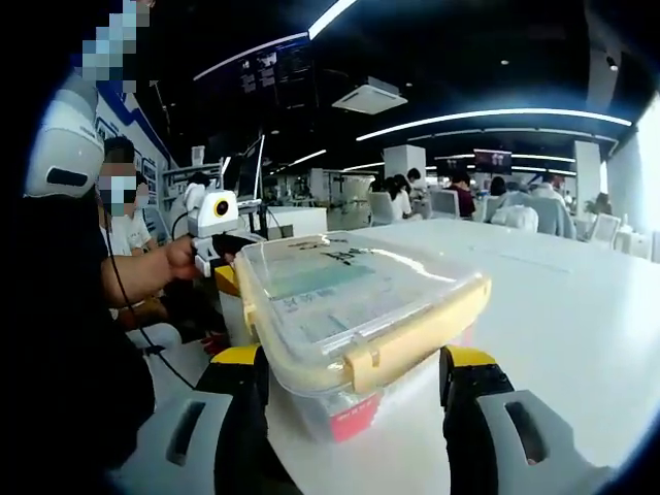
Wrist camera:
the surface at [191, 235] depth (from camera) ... 27.0 centimeters
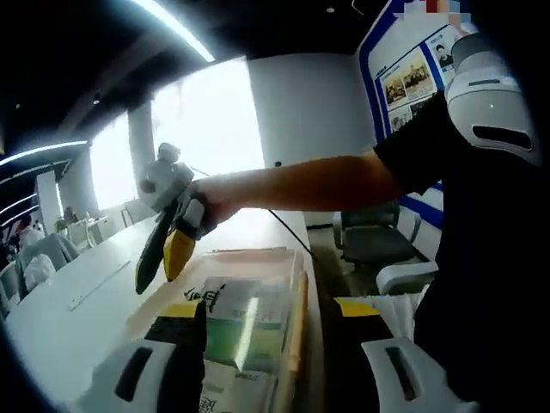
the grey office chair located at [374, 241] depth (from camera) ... 105.6 centimeters
